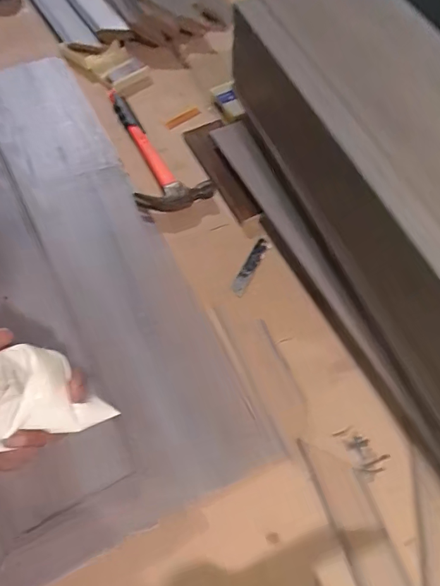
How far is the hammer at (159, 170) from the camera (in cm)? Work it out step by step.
Edges: (107, 92), (214, 194)
Actual size across the line of sight ≈ 21.5 cm
Apparent size = √((214 − 107)² + (194 − 92)²) = 148 px
Focal length ≈ 440 px
Distance from the camera = focal length × actual size ÷ apparent size = 440 × 21.5 ÷ 148 = 63.9 cm
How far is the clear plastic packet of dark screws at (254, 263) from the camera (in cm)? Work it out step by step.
Edges: (266, 239), (234, 293)
Actual size across the line of sight ≈ 8.0 cm
Apparent size = √((266 − 234)² + (293 − 239)²) = 63 px
Distance from the camera = focal length × actual size ÷ apparent size = 440 × 8.0 ÷ 63 = 55.9 cm
